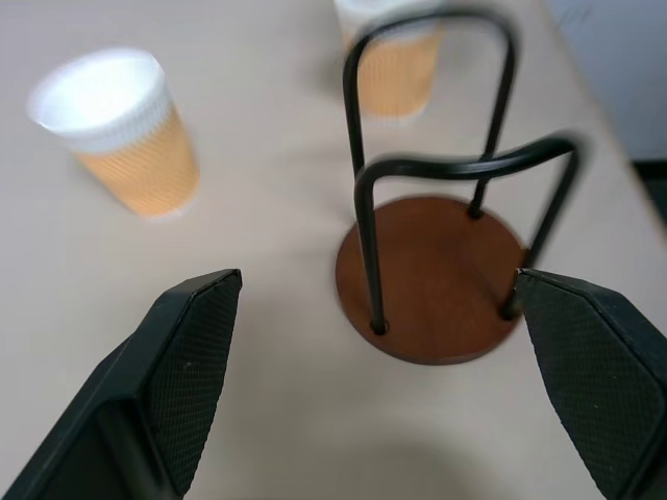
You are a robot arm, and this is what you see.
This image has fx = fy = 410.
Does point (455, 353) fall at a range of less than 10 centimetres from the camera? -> No
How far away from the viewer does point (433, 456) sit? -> It's about 18.1 centimetres away.
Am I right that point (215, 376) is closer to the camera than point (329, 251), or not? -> Yes
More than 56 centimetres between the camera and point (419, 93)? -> No
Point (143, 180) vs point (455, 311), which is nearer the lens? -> Point (455, 311).
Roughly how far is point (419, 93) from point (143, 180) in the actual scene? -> ~19.9 centimetres
